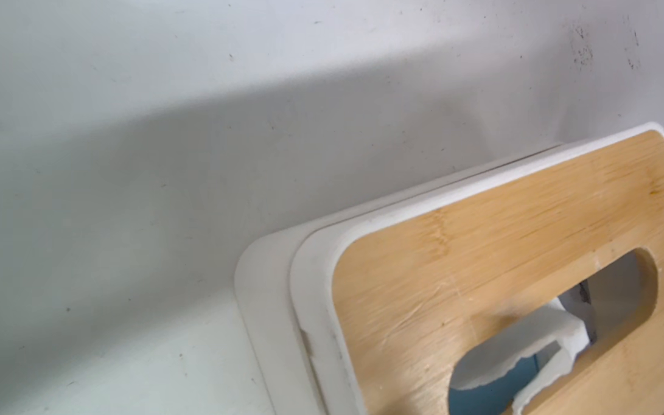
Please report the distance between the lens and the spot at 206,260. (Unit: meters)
0.173 meters
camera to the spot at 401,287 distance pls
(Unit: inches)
4.3 inches
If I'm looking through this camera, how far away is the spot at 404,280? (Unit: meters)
0.111 meters
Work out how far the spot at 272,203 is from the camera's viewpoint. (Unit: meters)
0.189 meters
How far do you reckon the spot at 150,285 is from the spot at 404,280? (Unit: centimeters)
10.2 centimeters
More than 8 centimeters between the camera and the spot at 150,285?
yes
